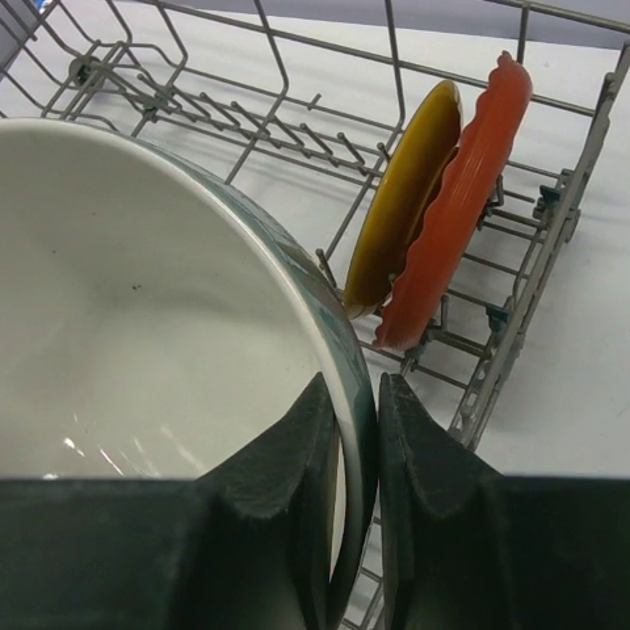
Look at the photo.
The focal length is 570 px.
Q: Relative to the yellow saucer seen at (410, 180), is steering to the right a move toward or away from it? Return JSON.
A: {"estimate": "toward"}
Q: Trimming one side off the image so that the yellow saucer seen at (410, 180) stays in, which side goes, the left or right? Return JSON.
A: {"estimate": "left"}
